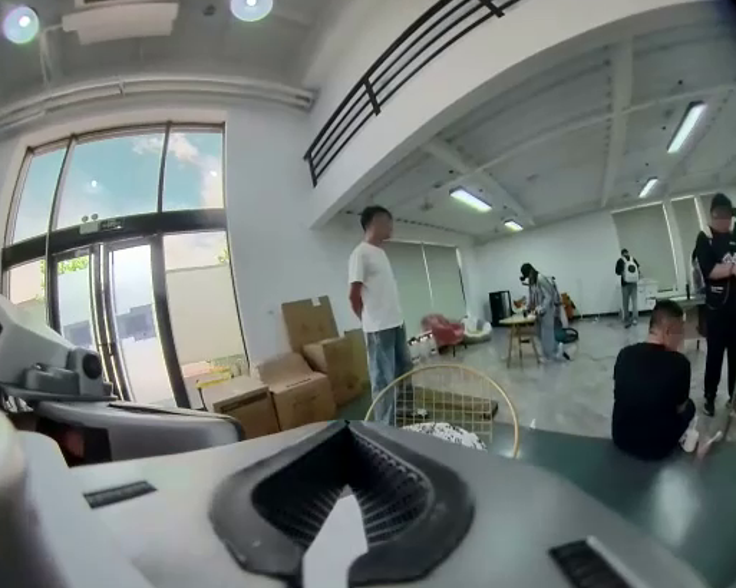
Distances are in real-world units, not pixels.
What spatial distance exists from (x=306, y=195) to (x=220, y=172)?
1298 mm

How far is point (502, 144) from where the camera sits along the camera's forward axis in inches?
83.73

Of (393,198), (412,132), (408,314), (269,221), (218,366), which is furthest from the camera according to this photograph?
(408,314)

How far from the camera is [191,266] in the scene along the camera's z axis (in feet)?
7.28

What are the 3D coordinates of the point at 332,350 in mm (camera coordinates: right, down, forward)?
(-379, 604, 2238)

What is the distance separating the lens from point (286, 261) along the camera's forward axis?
2768 mm

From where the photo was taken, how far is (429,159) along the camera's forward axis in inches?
94.20

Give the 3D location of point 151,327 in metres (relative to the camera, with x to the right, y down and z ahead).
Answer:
(-2.544, 0.348, 1.849)

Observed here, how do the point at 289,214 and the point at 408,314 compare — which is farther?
the point at 408,314

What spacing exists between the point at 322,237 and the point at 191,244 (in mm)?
1796

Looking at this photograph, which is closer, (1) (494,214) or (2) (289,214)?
(2) (289,214)

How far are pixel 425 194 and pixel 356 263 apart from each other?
2.44 meters

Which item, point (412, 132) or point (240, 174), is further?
point (240, 174)

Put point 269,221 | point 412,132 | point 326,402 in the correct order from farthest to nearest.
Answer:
1. point 269,221
2. point 326,402
3. point 412,132

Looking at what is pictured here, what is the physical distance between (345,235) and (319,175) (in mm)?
1006

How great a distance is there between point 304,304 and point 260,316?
1.872 feet

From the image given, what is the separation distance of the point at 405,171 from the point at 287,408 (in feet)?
9.61

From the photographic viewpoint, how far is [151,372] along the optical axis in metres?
1.77

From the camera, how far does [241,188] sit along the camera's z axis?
2485mm

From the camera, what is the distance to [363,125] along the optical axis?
2225mm

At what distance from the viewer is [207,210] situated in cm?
236.5

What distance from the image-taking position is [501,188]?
318.7 cm

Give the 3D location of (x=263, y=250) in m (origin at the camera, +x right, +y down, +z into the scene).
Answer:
(-1.332, -0.580, 2.594)
